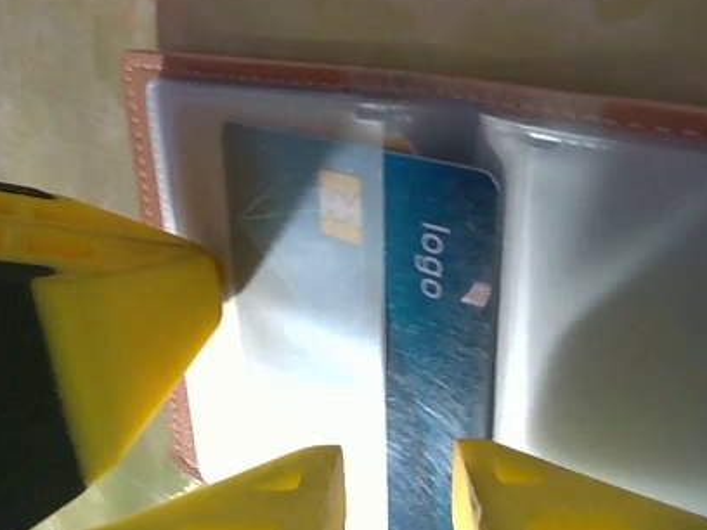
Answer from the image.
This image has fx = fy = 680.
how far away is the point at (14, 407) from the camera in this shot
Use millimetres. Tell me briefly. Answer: The point at (14, 407) appears at a camera distance of 98 mm.
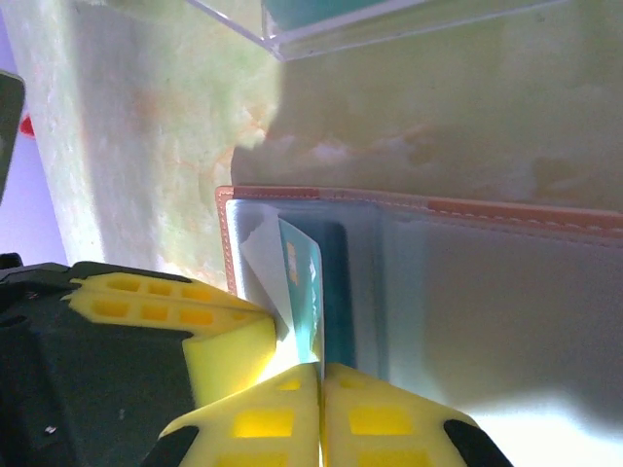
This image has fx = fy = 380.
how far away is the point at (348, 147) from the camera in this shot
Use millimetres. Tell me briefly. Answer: The point at (348, 147) appears at a camera distance of 108 mm.
